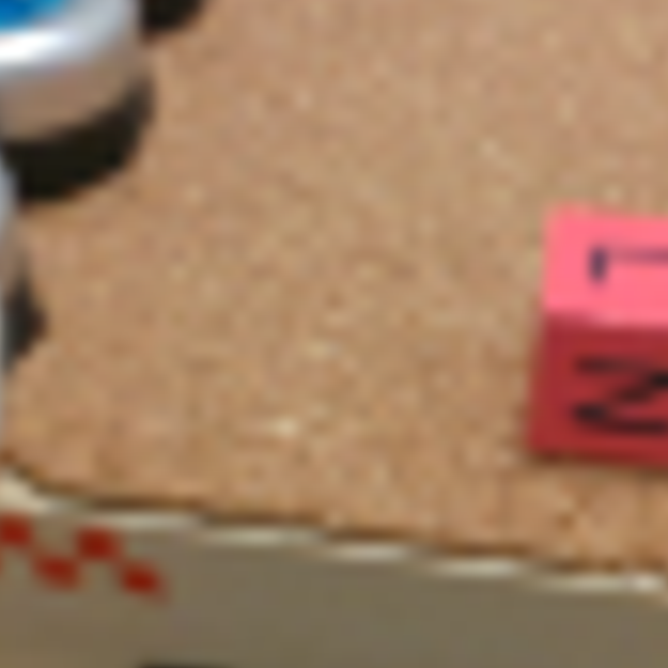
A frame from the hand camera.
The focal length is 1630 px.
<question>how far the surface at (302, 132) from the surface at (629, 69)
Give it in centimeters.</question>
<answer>approx 9.2 centimeters</answer>
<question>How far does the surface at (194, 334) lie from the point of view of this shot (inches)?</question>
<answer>Maybe 13.2 inches.</answer>
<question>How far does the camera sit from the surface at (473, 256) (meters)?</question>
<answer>Around 0.361 meters.</answer>
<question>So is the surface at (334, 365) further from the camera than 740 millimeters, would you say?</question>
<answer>No</answer>
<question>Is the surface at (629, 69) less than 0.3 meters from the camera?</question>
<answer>No</answer>
